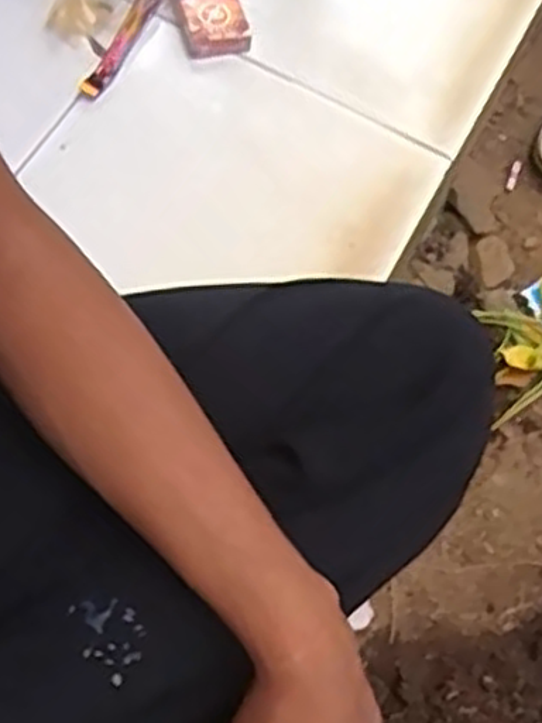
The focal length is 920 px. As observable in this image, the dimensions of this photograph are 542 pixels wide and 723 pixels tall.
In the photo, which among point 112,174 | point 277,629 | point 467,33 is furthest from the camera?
point 467,33

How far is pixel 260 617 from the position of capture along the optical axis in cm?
43.2

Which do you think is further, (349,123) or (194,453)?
(349,123)

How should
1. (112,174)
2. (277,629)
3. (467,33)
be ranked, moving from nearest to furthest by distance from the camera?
(277,629) < (112,174) < (467,33)

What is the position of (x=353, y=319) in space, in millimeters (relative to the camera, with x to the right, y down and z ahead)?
(48, -24, 541)

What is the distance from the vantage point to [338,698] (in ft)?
1.450

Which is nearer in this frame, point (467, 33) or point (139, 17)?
point (139, 17)

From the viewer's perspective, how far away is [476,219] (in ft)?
3.349

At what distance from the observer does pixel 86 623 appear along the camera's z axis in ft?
1.496

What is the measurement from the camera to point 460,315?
0.535m

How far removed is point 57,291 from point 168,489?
107 mm

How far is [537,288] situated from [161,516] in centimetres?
64.7

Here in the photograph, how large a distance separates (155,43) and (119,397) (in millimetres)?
489

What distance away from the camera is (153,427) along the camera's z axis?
437 millimetres

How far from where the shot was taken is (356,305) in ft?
1.790

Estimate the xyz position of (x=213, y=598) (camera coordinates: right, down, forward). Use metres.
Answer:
(-0.028, 0.116, 0.441)

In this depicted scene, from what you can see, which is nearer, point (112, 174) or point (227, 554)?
point (227, 554)

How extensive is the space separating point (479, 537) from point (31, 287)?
553 millimetres

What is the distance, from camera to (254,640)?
0.435 metres

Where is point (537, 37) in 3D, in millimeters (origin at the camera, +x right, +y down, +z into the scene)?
(332, -400, 1193)

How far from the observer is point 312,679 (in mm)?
434

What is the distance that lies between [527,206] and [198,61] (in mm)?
414
